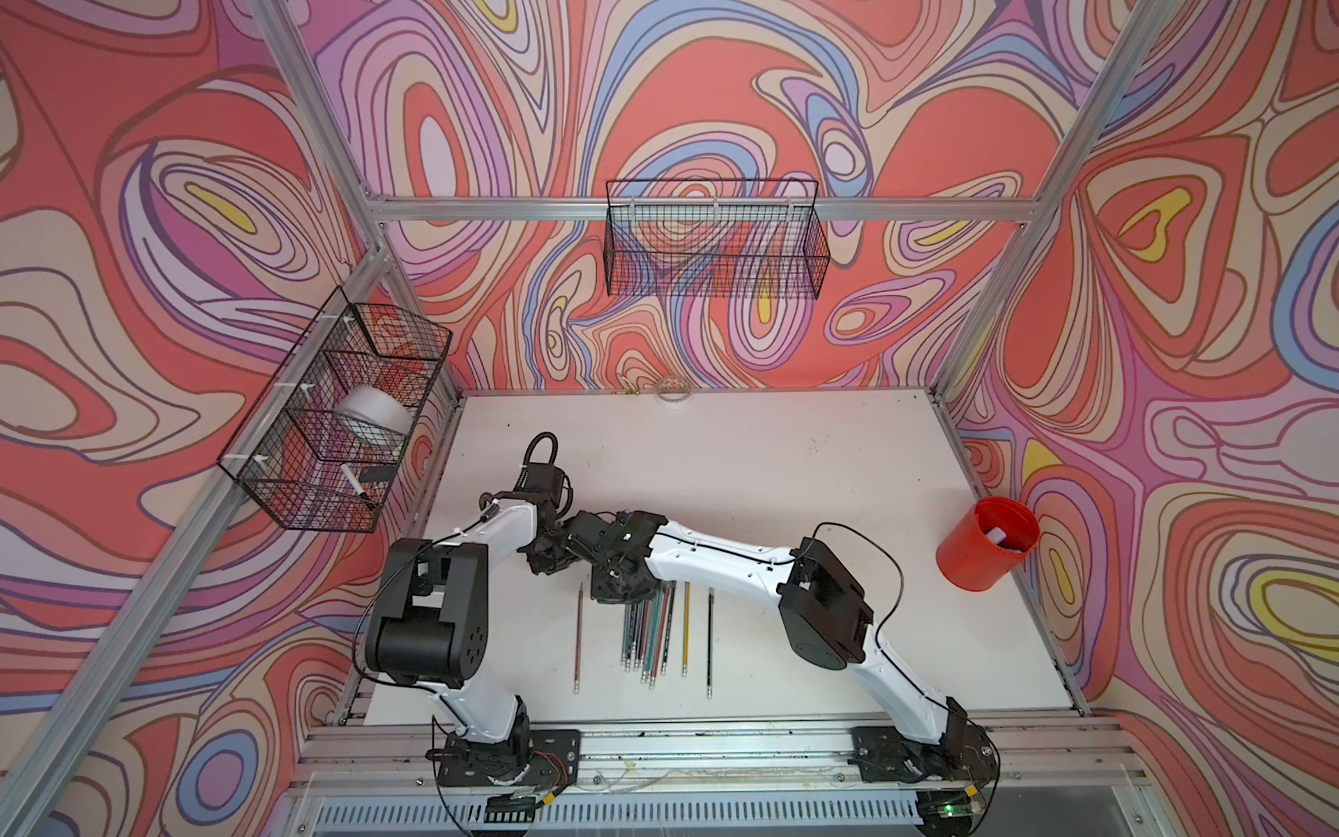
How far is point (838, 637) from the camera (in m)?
0.552
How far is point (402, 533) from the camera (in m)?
1.043
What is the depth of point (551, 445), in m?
0.883
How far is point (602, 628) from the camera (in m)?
0.874
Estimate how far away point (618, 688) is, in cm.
81.4
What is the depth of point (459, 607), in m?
0.476
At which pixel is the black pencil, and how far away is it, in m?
(710, 602), 0.896 m
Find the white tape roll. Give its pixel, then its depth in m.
(374, 404), 0.759 m
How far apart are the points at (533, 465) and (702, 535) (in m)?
0.324
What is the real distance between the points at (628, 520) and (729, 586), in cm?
16.8
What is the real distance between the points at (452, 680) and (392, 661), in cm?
5.6
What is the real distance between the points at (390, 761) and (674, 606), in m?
0.482
